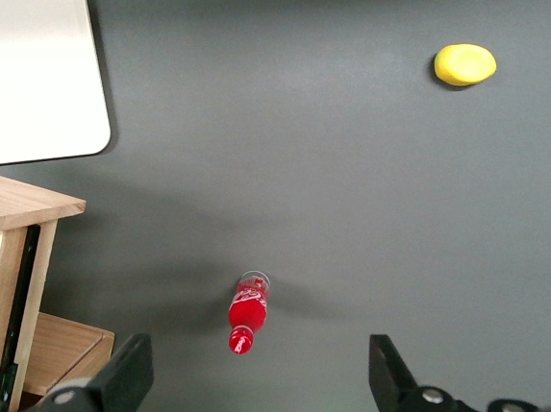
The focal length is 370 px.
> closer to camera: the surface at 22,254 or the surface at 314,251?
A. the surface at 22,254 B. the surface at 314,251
A. the surface at 22,254
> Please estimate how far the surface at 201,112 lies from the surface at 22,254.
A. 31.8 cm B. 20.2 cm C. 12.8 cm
A. 31.8 cm
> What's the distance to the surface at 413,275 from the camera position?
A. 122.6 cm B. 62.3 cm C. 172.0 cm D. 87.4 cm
B. 62.3 cm
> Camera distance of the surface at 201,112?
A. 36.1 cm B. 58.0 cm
B. 58.0 cm
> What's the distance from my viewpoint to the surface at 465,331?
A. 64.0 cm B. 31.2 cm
A. 64.0 cm
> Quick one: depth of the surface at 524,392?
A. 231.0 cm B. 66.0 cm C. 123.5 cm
B. 66.0 cm
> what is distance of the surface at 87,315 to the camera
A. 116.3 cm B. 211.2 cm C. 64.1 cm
C. 64.1 cm
